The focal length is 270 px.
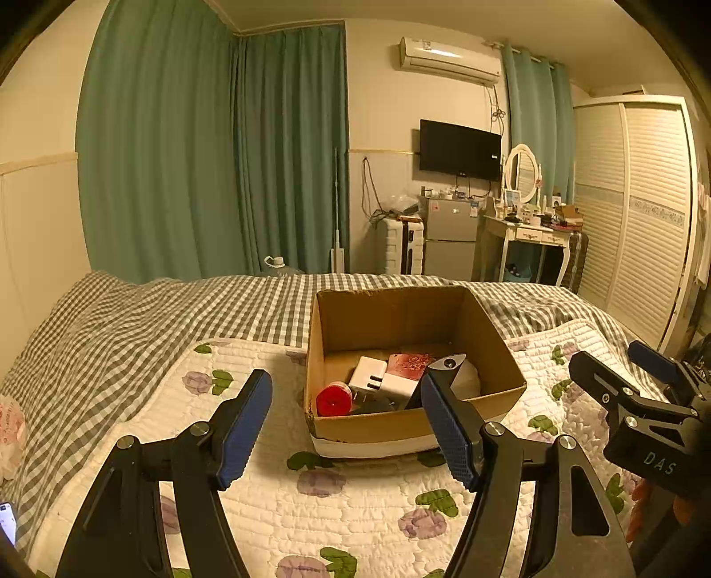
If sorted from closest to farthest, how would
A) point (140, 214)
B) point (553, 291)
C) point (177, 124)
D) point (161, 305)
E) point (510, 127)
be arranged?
point (161, 305)
point (553, 291)
point (140, 214)
point (177, 124)
point (510, 127)

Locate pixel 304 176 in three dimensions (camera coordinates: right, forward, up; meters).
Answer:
(-0.328, 2.017, 1.021)

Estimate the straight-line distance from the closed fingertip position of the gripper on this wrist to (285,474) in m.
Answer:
0.19

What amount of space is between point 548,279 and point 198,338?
104.22 inches

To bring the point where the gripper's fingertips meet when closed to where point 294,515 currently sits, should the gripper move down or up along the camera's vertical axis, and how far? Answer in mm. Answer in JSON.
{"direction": "down", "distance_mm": 169}

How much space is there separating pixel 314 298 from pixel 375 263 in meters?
1.91

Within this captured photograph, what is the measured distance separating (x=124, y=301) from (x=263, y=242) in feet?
5.91

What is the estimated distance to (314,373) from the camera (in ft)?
0.91

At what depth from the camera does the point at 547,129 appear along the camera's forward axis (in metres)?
1.58

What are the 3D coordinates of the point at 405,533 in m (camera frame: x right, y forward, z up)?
(0.058, 0.188, -0.220)

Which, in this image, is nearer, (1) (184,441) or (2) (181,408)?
(1) (184,441)

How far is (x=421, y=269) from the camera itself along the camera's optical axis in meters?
1.86

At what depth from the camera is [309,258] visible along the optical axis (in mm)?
2300

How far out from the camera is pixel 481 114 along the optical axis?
1693 mm

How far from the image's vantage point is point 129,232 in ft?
2.92

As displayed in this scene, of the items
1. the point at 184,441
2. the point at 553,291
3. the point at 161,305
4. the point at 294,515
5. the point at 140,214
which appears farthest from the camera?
the point at 140,214

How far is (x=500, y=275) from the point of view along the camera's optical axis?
1826 millimetres

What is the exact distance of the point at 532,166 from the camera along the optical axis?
173.2 cm

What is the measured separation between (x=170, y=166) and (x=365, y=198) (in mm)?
1463

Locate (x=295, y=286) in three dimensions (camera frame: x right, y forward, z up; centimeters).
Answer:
(-10.3, 56.6, 3.7)

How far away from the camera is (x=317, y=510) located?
21.1 centimetres

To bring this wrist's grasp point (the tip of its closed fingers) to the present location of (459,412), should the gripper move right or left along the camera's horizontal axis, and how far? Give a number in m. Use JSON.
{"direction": "right", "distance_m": 0.040}

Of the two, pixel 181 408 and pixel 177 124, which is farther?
pixel 177 124

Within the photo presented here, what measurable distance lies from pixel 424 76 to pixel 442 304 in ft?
7.53

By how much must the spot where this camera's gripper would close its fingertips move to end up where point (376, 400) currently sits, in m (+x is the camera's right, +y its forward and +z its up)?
(0.036, 0.169, -0.076)

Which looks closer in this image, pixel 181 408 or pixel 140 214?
pixel 181 408

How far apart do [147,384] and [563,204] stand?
9.026 feet
